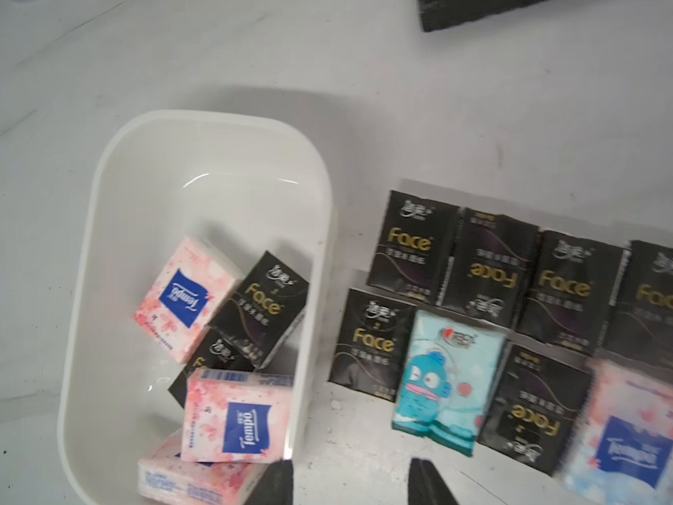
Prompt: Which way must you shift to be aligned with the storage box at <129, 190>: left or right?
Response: left

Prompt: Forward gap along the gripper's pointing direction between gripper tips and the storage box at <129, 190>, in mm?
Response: 185

